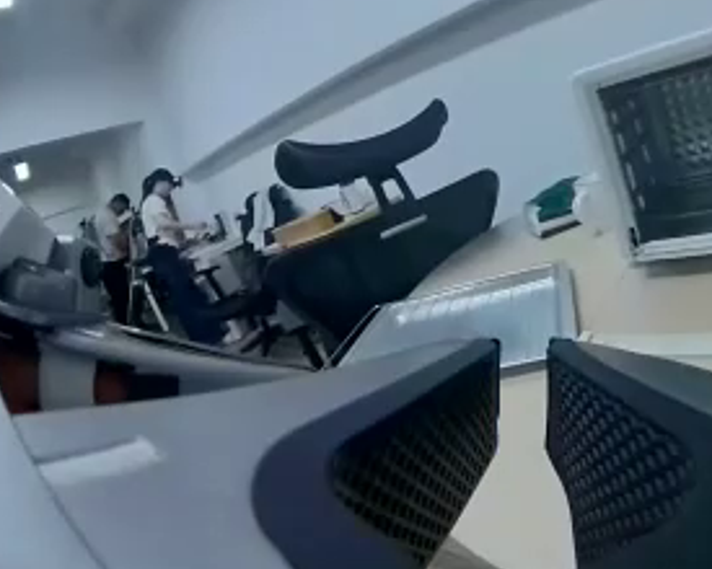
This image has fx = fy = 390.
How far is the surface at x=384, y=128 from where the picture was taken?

Looks like 2.007 metres.

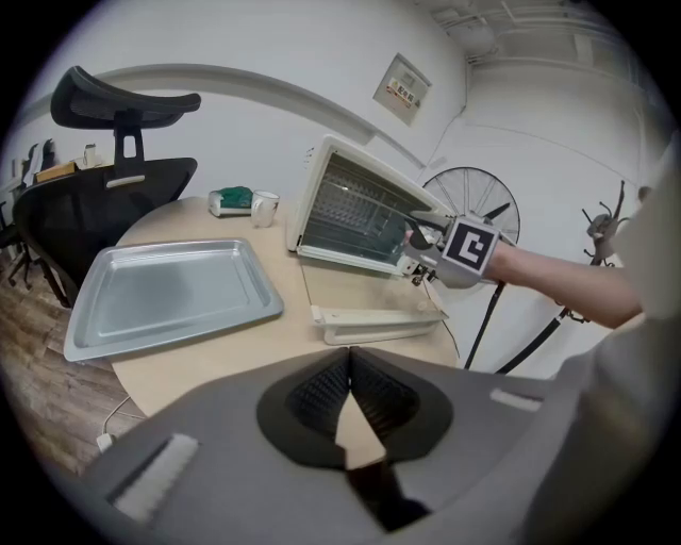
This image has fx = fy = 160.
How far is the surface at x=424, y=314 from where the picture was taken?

Looks like 0.295 metres.

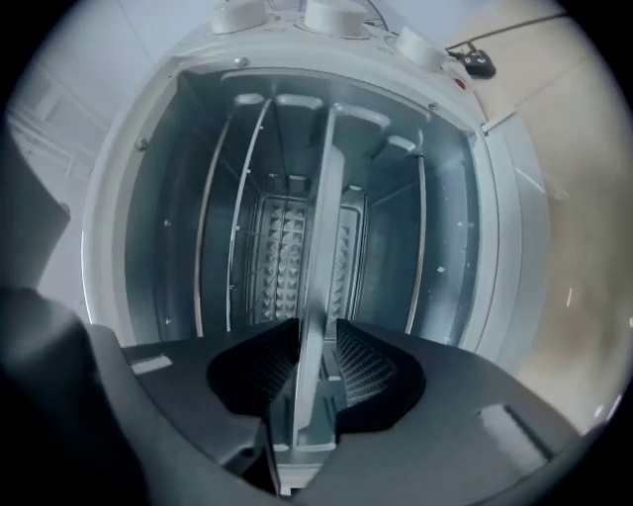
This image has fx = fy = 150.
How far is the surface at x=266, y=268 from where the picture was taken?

Looks like 0.286 metres.

